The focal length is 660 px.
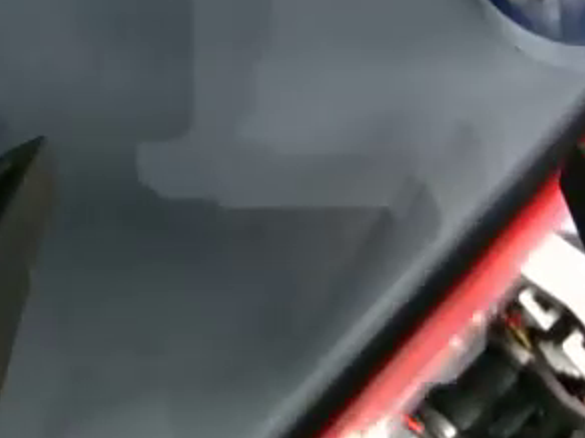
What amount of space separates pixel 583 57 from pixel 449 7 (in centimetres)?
3.6

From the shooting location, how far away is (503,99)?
0.17 m

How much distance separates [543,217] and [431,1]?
6.4 centimetres

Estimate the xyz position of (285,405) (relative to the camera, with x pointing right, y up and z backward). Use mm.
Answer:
(-2, -44, -158)

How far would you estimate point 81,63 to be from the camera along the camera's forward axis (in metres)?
0.16

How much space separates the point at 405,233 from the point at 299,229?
0.03 metres

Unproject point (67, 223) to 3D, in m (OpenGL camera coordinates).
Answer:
(-0.055, -0.001, -0.157)

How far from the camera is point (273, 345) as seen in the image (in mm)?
159

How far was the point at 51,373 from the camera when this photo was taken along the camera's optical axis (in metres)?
0.15

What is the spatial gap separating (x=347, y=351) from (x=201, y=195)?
52 millimetres

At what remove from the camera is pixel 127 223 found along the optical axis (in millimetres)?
158

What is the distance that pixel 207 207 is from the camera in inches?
6.33

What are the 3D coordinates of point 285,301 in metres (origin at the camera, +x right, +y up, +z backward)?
(-0.002, -0.020, -0.160)

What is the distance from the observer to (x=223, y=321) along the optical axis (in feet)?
0.52

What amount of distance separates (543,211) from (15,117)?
13.6 cm

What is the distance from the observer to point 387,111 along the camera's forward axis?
16.8 cm

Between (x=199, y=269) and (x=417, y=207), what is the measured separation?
0.185 feet

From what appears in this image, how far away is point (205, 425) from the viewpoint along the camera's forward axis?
15.5cm
